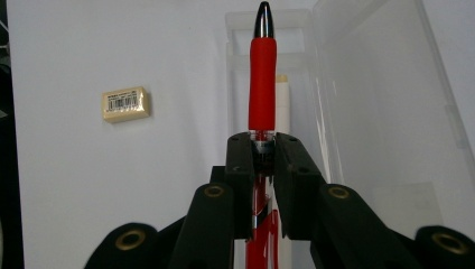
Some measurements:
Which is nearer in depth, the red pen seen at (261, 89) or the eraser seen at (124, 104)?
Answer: red pen
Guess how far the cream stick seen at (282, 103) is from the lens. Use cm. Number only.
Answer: 20
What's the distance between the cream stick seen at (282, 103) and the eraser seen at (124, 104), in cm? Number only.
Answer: 12
